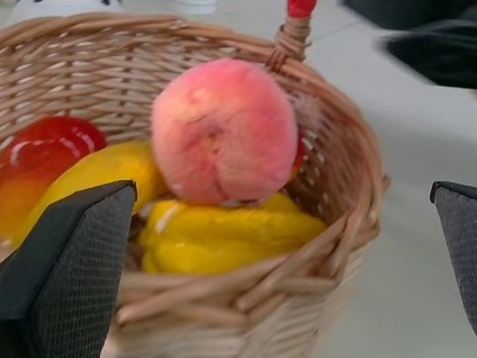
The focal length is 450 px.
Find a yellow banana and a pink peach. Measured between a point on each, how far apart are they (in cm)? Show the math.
Yellow banana: pixel (223, 232), depth ≈ 18.9 cm
Pink peach: pixel (224, 132), depth ≈ 18.1 cm
Offset in the image plane ≈ 4.2 cm
Depth offset = 18.9 - 18.1 = 0.8 cm
Total distance = √(offset in the image plane² + depth offset²) = √(4.2² + 0.8²) = 4.3 cm
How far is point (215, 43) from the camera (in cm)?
25.7
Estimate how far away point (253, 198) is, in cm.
19.7
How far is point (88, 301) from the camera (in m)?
0.075
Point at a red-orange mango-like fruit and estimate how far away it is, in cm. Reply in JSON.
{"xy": [36, 164], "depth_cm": 20.9}
